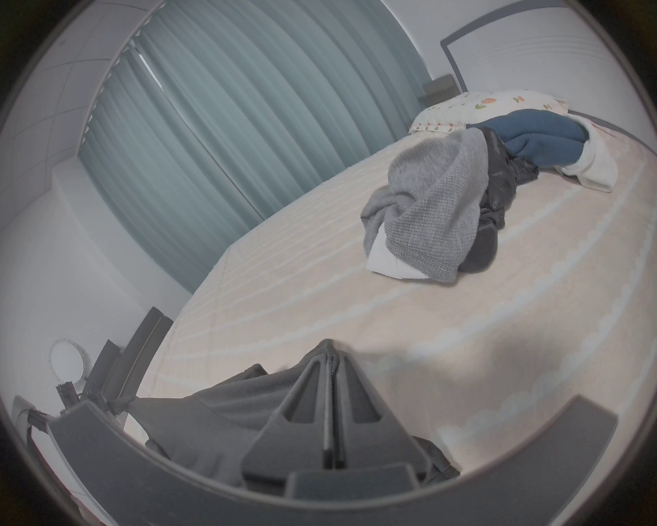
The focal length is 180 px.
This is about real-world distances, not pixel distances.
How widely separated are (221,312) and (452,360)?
53.6 cm

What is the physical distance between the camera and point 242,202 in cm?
134.2

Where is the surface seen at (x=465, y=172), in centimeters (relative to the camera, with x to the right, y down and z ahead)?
(13.5, -8.9, 13.4)

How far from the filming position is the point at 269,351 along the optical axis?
24.6 centimetres

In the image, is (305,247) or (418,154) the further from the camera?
(305,247)

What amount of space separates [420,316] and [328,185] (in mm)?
823

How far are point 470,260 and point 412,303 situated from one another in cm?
7.6

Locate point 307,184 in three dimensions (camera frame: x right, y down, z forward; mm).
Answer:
(-158, -595, 1272)

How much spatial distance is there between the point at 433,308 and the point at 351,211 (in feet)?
1.11

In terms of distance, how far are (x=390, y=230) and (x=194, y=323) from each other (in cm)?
71.6

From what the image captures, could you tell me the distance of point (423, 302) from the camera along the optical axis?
0.572 feet

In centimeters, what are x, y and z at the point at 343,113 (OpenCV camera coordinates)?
(10.4, -101.3, 97.7)

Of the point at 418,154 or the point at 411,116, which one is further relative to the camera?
the point at 411,116

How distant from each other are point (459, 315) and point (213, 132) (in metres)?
1.66

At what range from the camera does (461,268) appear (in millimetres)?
158

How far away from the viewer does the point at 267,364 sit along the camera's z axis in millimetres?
227

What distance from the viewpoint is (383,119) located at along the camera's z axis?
1001 millimetres

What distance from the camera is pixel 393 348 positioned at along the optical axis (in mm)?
158

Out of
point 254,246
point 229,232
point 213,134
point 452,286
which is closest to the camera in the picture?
point 452,286

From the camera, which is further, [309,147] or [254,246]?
[309,147]

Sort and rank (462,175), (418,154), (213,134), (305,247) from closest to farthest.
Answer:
(462,175) → (418,154) → (305,247) → (213,134)

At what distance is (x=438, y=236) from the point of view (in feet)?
0.46

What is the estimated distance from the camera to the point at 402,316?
0.18 m
